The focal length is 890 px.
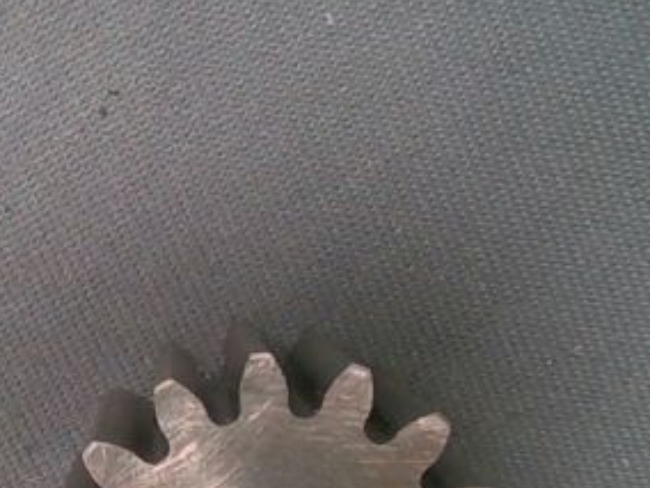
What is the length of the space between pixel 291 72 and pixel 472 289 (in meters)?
0.032

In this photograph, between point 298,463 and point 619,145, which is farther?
point 619,145

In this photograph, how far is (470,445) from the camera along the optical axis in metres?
0.106

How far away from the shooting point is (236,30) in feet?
0.331

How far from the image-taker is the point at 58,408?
0.096m

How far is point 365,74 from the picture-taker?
10.4 cm

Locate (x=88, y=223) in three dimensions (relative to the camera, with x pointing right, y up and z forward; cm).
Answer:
(-2.6, 0.2, 9.7)

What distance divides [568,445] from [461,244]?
0.090 feet

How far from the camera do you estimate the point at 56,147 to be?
97 millimetres

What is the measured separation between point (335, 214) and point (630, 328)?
3.7cm

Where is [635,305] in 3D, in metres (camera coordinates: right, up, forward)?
(0.036, -0.008, 0.110)

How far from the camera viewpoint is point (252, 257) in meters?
0.101

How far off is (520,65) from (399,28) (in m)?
0.014

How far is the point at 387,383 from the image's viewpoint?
10.2cm

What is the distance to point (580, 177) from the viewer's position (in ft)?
0.355

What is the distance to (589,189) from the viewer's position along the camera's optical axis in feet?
0.356

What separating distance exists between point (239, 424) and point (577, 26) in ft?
0.203

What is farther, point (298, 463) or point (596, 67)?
point (596, 67)

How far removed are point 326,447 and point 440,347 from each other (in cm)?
3.2

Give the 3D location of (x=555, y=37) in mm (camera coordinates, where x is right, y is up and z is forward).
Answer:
(25, 22, 108)

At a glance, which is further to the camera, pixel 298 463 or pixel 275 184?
pixel 275 184
